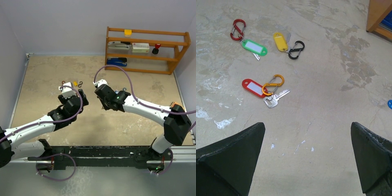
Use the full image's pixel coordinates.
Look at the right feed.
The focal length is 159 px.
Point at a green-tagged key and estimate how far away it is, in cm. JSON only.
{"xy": [253, 46], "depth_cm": 31.1}
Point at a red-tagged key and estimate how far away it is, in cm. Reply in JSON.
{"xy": [253, 87], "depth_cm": 28.6}
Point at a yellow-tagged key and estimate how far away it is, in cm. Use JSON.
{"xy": [281, 41], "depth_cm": 33.5}
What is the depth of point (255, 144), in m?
0.125
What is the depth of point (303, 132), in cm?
29.4
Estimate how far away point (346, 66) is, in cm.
37.5
